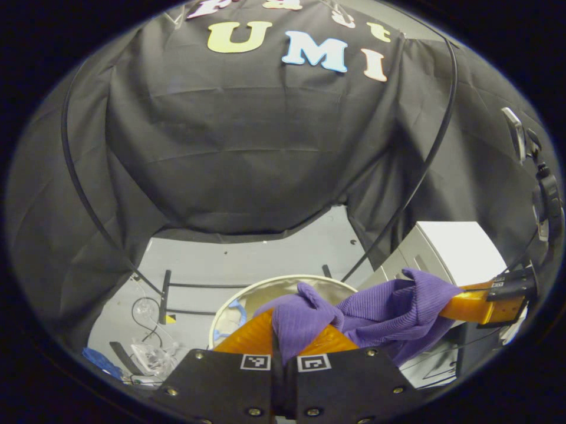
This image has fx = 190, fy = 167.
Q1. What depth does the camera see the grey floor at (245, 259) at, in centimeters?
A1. 89.3

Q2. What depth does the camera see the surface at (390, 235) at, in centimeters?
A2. 105.3

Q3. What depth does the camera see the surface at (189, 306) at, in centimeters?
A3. 67.7

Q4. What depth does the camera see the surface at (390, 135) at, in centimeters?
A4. 96.8

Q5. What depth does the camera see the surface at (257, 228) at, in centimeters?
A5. 109.7

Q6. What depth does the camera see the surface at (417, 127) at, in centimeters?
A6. 75.6

